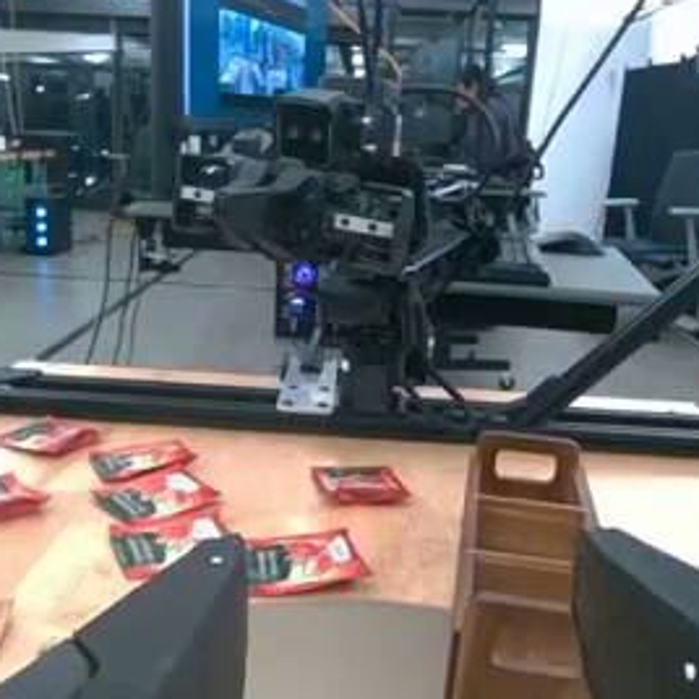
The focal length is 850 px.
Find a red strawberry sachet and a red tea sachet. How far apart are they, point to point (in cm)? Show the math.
Red strawberry sachet: at (147, 543), depth ≈ 54.0 cm
Red tea sachet: at (309, 562), depth ≈ 51.9 cm
Difference in the image plane ≈ 10.4 cm
Depth difference = 54.0 - 51.9 = 2.1 cm
Straight-line distance = √(difference in the image plane² + depth difference²) = √(10.4² + 2.1²) = 10.6 cm
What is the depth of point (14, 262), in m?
5.306
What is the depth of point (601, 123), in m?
4.108
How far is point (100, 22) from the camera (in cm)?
477.5
